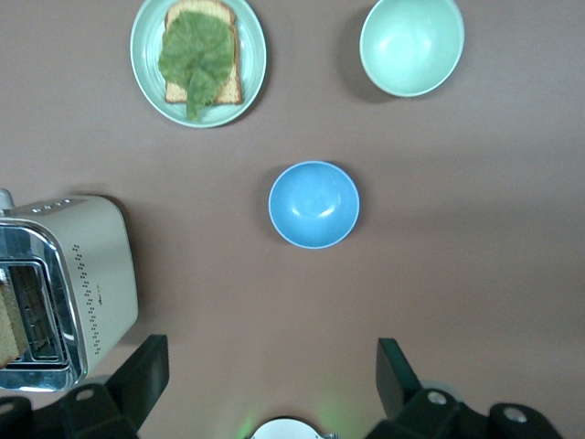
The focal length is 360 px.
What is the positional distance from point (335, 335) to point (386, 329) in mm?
91

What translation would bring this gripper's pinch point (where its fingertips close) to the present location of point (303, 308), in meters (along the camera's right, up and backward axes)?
(0.024, -0.091, -0.473)

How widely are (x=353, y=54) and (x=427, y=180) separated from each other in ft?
0.739

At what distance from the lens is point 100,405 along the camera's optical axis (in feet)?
0.325

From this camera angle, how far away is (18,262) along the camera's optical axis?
0.440 metres

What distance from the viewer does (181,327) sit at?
0.658 meters

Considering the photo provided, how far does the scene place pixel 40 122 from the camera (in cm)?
56.6

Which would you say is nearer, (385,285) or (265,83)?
(265,83)

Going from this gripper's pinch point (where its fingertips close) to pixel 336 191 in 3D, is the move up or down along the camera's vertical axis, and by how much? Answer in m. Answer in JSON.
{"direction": "up", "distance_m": 0.112}

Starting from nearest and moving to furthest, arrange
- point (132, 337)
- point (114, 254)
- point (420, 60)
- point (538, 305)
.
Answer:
1. point (420, 60)
2. point (114, 254)
3. point (538, 305)
4. point (132, 337)

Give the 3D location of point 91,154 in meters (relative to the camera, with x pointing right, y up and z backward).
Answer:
(-0.334, 0.114, -0.577)

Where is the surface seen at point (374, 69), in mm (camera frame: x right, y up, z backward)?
(112, 217, -500)

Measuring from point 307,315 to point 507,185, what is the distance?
1.304 feet

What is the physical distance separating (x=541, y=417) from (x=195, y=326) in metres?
0.629

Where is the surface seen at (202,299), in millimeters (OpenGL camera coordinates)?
(-168, -138, -641)

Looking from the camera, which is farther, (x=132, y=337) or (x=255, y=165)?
(x=132, y=337)

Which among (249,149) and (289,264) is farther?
(289,264)

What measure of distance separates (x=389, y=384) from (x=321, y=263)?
1.591 feet

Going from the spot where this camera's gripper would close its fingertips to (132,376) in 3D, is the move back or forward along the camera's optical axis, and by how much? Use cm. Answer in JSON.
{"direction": "back", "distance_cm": 4.6}

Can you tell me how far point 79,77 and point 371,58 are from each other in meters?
0.445

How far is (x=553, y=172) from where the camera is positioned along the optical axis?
0.553 metres

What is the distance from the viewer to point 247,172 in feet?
1.895

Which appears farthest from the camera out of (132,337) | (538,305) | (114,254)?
(132,337)

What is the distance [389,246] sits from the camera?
23.57 inches

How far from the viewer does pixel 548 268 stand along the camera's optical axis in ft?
1.954

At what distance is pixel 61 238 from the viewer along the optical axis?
45.0 cm

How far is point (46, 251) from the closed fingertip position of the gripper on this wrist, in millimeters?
405
